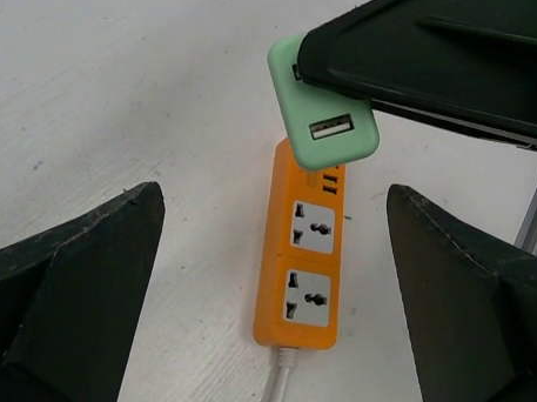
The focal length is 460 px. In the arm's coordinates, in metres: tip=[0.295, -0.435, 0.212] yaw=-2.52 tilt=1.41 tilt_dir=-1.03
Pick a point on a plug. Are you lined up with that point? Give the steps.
Plug: pixel (324, 108)
Where the gripper would land if lowered vertically: (273, 194)
Offset right in the picture ≈ 0.002 m
Offset up in the picture ≈ 0.015 m
Picture right, in the arm's axes = (cos(yaw), sin(yaw)) = (cos(-2.52), sin(-2.52)) = (-0.813, -0.582)
Picture up, in the arm's axes = (-sin(yaw), cos(yaw)) = (0.582, -0.813)
Move = offset right × picture right + offset up × picture up = 0.002 × (-0.813, -0.582) + 0.015 × (0.582, -0.813) = (0.007, -0.013) m
New position = tip + move = (0.295, -0.435) + (0.007, -0.013) = (0.302, -0.448) m
Distance to move = √(0.007² + (-0.013)²) = 0.015 m
Lined up (within 0.02 m)? 0.015 < 0.02, so yes
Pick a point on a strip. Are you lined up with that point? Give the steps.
Strip: pixel (301, 258)
Where the gripper would land if lowered vertically: (273, 194)
Offset right in the picture ≈ 0.089 m
Offset up in the picture ≈ 0.026 m, after correcting for the viewing angle (in raw pixels, the point is below the landing spot)
Picture right, in the arm's axes = (cos(yaw), sin(yaw)) = (cos(-2.52), sin(-2.52)) = (-0.813, -0.582)
Picture up, in the arm's axes = (-sin(yaw), cos(yaw)) = (0.582, -0.813)
Move = offset right × picture right + offset up × picture up = 0.089 × (-0.813, -0.582) + 0.026 × (0.582, -0.813) = (-0.057, -0.073) m
New position = tip + move = (0.295, -0.435) + (-0.057, -0.073) = (0.238, -0.508) m
Distance to move = √((-0.057)² + (-0.073)²) = 0.093 m
Lined up (within 0.02 m)? 0.093 ≥ 0.02, so no
